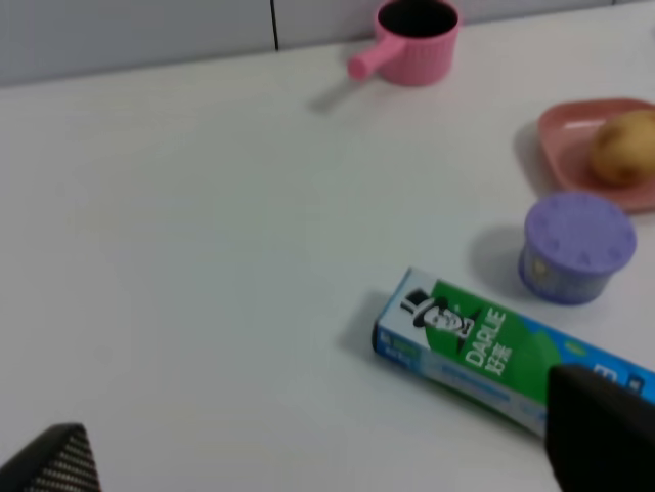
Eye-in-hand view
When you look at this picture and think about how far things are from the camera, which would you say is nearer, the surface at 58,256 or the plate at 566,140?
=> surface at 58,256
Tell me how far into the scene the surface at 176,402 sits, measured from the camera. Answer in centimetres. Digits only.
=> 42.8
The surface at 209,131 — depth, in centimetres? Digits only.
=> 63.1
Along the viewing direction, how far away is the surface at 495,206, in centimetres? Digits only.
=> 55.2
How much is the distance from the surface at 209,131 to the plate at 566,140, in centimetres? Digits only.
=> 35.2
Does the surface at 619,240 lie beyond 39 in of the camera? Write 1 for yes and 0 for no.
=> 0
